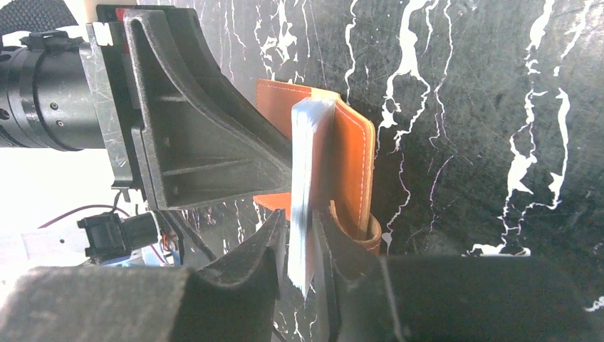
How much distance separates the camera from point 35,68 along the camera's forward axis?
0.502ft

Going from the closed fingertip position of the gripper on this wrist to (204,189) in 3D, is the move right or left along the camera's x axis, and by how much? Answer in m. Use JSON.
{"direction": "left", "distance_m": 0.050}

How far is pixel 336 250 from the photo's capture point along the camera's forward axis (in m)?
0.09

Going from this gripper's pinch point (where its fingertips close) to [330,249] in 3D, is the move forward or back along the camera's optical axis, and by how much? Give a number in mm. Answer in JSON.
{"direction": "back", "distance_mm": 59}

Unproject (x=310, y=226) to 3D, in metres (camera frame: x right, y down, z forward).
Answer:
(0.004, 0.026, 0.151)

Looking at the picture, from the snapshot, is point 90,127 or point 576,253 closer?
point 576,253

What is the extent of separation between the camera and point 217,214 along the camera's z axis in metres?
0.38

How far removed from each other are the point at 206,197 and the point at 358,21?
12.9 centimetres

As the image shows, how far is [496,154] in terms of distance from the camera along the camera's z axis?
0.13 metres

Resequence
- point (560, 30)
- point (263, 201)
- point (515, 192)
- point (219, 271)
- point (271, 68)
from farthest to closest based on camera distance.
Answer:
point (263, 201) → point (271, 68) → point (515, 192) → point (560, 30) → point (219, 271)

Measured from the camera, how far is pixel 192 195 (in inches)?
6.96

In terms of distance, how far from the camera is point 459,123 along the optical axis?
0.449 ft

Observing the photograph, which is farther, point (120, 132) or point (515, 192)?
point (120, 132)

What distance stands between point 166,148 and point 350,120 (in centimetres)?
9.5

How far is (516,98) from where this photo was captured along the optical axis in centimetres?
11.8

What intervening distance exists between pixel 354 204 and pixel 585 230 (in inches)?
3.46

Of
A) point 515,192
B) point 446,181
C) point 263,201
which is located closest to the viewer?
point 515,192

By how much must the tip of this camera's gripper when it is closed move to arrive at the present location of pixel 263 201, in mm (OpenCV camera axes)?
(-25, 6, 110)

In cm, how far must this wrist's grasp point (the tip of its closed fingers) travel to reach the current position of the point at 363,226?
3.9

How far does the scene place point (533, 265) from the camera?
3.3 centimetres

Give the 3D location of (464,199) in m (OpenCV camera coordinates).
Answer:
(0.075, 0.012, 0.142)

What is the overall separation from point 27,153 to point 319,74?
2.576 ft

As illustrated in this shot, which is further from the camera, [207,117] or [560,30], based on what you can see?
[207,117]

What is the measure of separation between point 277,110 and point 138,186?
108 mm

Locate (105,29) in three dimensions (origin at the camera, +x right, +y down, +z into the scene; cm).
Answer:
(-8.4, -6.1, 12.9)

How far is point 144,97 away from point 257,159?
65 mm

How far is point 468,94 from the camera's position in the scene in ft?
0.43
